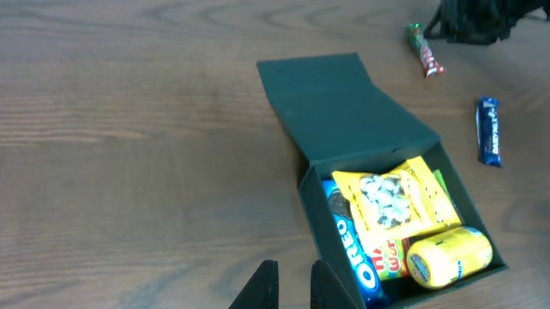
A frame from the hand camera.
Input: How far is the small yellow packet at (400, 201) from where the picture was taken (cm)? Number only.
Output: 40.6
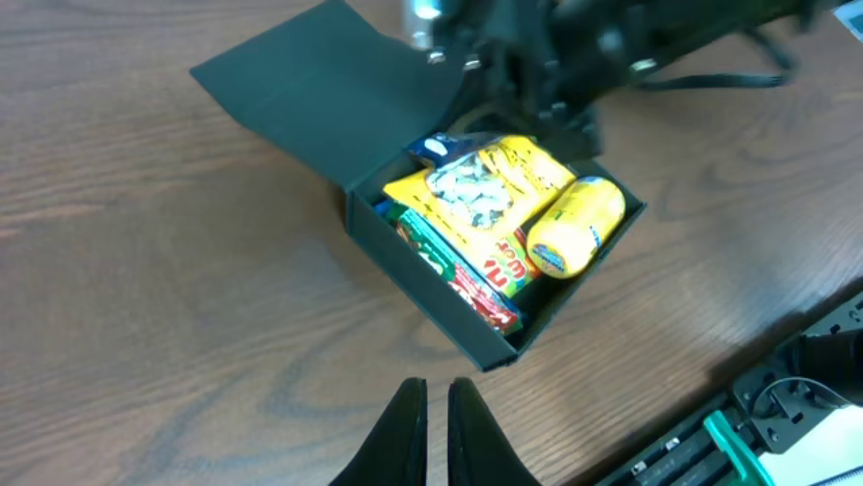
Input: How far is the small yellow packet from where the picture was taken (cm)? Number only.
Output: 40.1
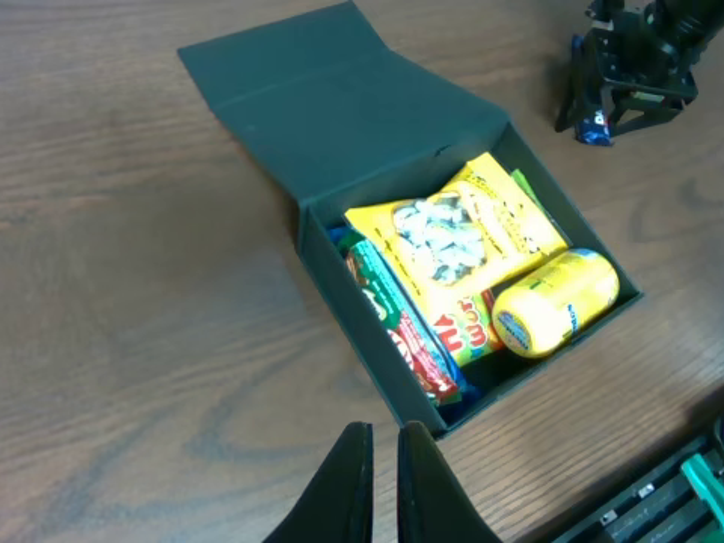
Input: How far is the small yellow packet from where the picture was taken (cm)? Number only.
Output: 39.6
